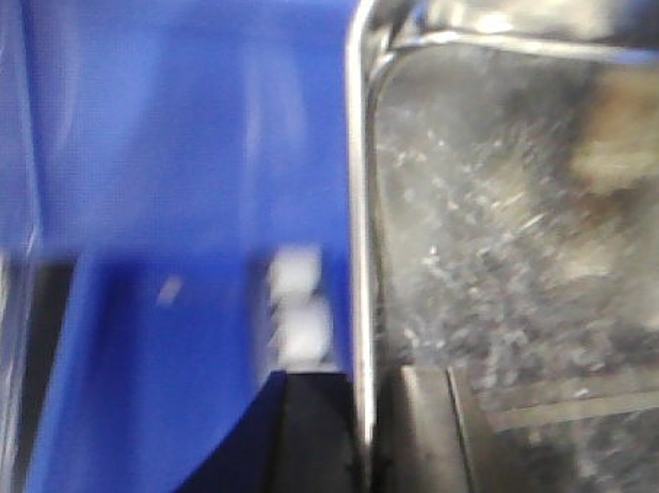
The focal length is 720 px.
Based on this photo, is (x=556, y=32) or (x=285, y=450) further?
(x=556, y=32)

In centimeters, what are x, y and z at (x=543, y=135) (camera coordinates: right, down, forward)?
(5.1, -2.7, 17.0)

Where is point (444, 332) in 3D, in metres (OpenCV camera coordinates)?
(0.024, 0.018, 0.151)

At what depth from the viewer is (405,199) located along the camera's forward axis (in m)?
0.156

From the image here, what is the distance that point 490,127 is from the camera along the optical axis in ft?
0.547

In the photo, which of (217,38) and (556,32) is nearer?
(556,32)

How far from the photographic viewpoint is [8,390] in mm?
362

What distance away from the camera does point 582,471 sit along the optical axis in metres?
0.158

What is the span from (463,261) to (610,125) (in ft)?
0.180

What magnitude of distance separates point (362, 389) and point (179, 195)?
224mm

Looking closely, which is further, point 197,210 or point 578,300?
point 197,210

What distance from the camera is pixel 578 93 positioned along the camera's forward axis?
0.173 m

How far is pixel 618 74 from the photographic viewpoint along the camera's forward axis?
175 mm

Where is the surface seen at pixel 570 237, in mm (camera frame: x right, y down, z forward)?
(58, -2, 170)

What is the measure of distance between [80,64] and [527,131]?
0.486 ft

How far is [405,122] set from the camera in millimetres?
161

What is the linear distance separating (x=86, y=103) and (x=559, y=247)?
0.562ft

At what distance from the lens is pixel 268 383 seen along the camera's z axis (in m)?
0.109

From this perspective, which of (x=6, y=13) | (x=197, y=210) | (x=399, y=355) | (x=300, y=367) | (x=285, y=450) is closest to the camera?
(x=285, y=450)

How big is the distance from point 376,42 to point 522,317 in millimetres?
70

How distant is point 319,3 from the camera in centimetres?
21.4

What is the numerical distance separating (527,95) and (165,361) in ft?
1.624

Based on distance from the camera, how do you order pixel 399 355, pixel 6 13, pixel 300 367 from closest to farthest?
pixel 399 355 → pixel 6 13 → pixel 300 367
